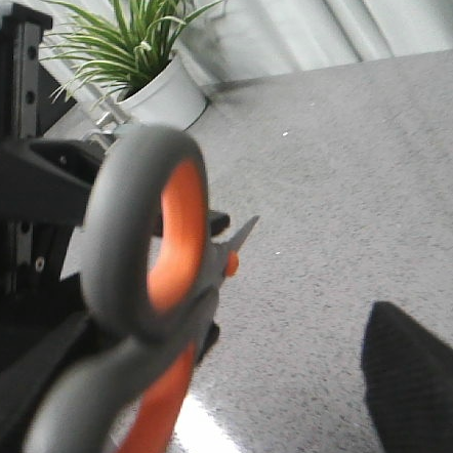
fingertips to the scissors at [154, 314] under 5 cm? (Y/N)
Y
